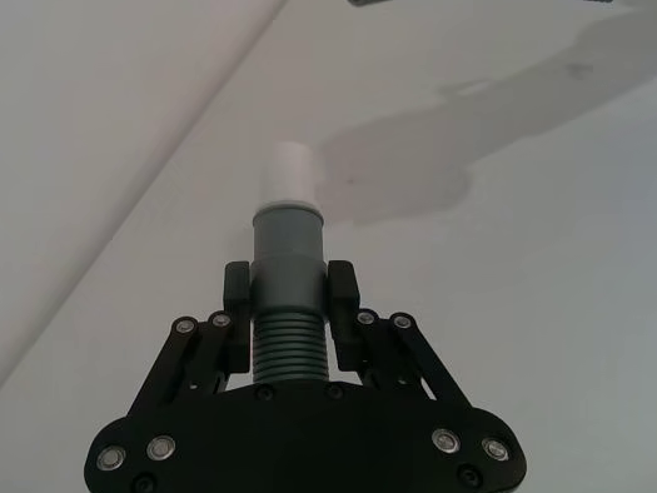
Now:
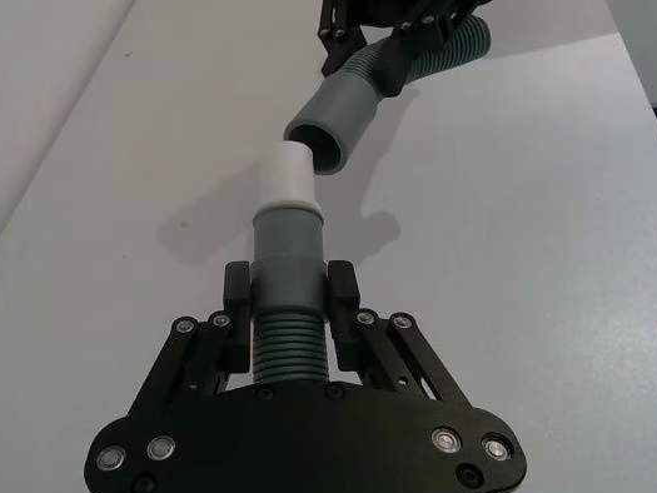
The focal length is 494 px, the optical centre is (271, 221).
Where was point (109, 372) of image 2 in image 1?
hidden
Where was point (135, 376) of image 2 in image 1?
hidden
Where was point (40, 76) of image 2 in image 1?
[231, 9]
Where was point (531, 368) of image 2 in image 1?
out of view
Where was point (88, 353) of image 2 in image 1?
hidden
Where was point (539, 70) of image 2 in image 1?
out of view
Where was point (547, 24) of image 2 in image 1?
out of view
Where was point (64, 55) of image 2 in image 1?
out of view
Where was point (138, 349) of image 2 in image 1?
hidden
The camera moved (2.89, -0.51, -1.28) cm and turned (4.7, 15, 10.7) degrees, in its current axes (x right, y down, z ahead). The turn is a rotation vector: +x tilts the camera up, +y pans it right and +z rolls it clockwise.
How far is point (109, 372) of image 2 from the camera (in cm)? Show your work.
In image 1: hidden, so can't triangulate
Estimated depth ≈ 29.6 cm
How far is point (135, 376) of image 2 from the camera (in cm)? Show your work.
In image 1: hidden, so can't triangulate
Estimated depth ≈ 29.3 cm
